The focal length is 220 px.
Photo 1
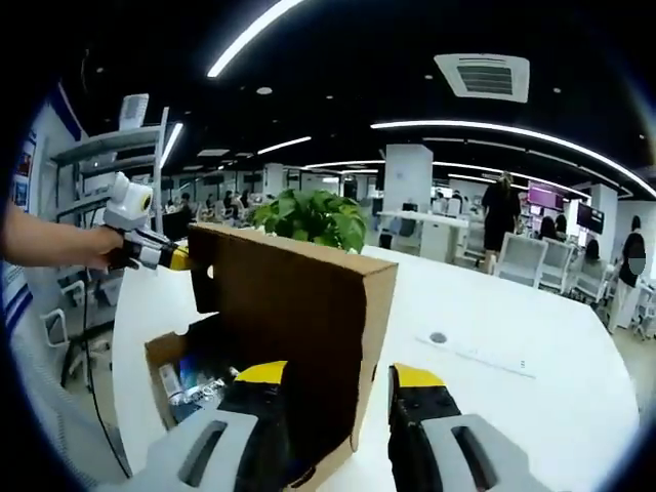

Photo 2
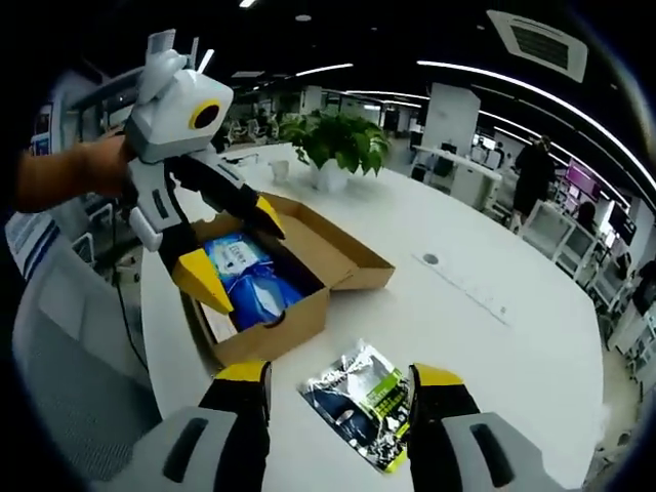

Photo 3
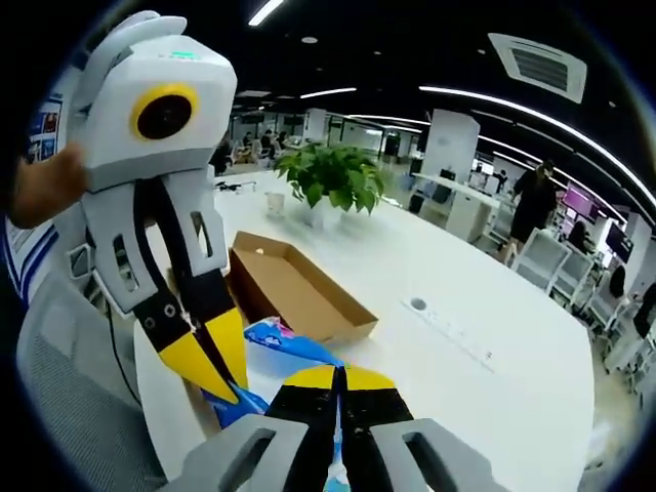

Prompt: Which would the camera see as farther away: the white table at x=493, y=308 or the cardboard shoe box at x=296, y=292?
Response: white table

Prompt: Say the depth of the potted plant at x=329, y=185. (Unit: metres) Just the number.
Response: 0.63

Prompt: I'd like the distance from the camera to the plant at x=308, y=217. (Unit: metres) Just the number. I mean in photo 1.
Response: 0.59

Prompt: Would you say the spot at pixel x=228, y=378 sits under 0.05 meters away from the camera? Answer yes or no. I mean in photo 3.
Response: no

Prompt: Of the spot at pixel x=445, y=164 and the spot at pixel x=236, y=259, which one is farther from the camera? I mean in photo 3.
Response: spot at pixel x=445, y=164

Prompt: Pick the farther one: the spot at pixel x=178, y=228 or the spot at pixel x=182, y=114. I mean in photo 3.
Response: spot at pixel x=178, y=228

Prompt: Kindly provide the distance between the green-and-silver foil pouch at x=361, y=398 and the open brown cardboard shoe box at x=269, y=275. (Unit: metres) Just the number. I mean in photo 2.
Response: 0.21

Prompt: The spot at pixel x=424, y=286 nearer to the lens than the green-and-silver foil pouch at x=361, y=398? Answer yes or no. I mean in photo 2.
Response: no

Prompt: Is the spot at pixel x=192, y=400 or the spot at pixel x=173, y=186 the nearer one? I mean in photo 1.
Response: spot at pixel x=192, y=400

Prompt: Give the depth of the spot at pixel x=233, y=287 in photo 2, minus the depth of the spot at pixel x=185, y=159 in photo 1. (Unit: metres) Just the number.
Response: -4.21

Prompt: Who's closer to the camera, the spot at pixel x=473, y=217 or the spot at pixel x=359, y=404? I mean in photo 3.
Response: spot at pixel x=359, y=404

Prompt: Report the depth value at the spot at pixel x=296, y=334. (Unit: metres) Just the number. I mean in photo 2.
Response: 0.27

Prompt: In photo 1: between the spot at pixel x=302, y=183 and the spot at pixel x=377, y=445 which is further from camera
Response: spot at pixel x=302, y=183

